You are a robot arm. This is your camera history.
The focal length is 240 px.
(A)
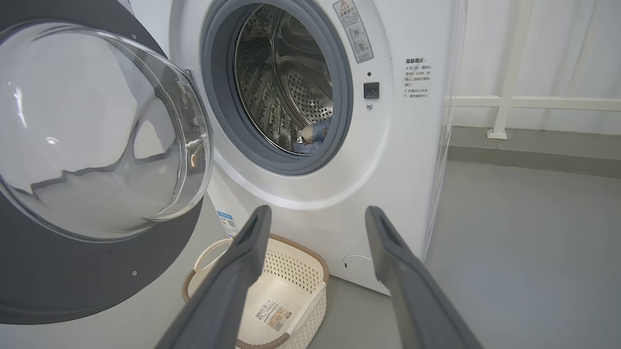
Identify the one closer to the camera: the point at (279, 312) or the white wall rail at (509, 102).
The point at (279, 312)
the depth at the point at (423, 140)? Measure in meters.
0.299 m
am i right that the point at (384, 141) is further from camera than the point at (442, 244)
No
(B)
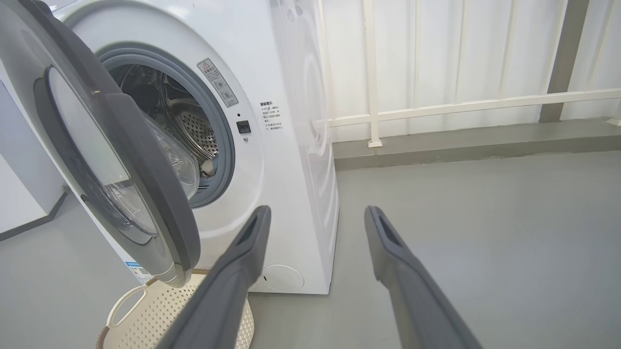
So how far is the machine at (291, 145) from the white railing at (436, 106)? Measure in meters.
0.771 m
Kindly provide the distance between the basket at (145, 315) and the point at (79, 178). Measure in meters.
0.335 m
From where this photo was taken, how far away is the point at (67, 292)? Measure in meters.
0.724 m
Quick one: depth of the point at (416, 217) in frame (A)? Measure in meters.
0.355 m
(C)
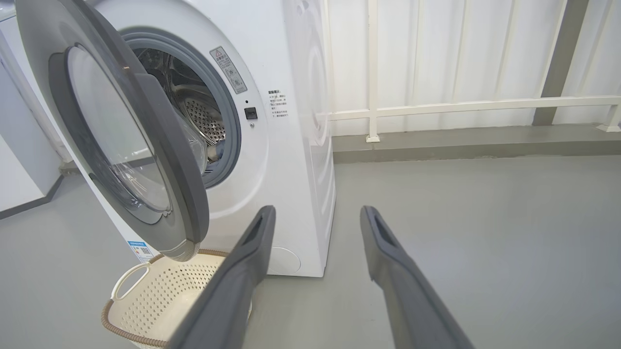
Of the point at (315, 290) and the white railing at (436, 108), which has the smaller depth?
The point at (315, 290)
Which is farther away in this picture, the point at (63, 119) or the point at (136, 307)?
The point at (136, 307)
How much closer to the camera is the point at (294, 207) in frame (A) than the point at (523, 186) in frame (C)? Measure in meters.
0.286 m
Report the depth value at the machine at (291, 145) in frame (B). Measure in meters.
0.383 m
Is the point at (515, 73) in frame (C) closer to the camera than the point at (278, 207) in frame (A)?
No
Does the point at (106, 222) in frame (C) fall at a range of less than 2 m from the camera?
Yes
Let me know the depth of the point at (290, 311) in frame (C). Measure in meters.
0.525 m
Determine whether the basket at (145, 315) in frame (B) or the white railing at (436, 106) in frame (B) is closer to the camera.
The basket
